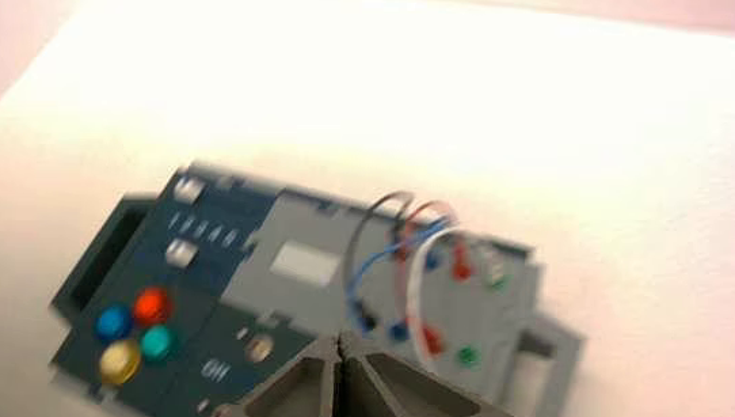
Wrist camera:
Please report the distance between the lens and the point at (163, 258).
Around 0.453 m.
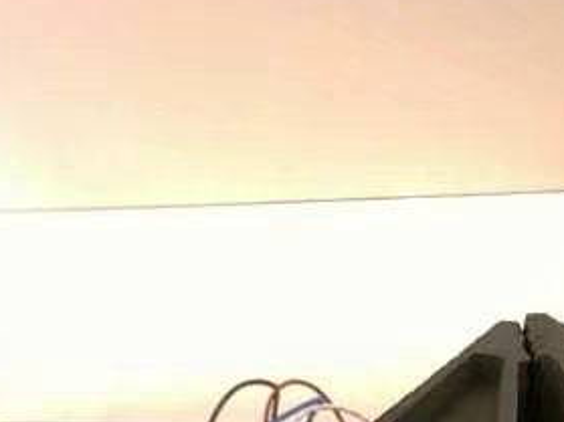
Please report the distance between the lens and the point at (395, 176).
Around 0.804 m.
